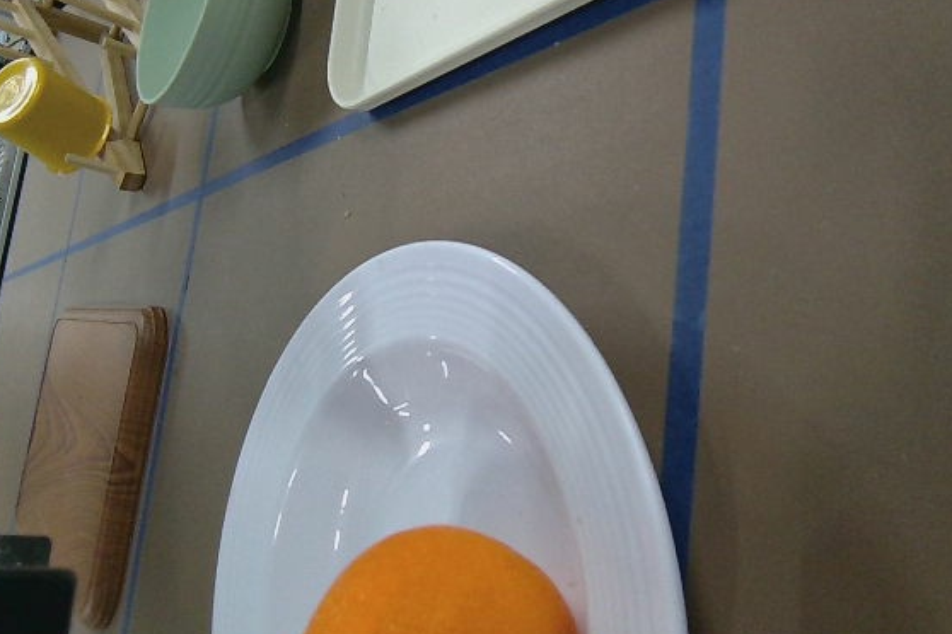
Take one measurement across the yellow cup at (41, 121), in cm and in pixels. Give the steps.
Actual size ≈ 6.7 cm
Opposite edges: (23, 149), (69, 80)
Apparent size = sqrt((69 - 23)^2 + (149 - 80)^2) = 83 px
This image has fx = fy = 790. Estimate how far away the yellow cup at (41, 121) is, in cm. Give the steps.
Depth = focal length * actual size / apparent size = 790 * 6.7 / 83 = 63.8 cm
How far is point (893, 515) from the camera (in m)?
0.16
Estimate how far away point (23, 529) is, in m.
0.69
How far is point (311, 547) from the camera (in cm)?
29.1
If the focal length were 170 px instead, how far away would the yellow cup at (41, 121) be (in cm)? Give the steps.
Depth = focal length * actual size / apparent size = 170 * 6.7 / 83 = 13.7 cm
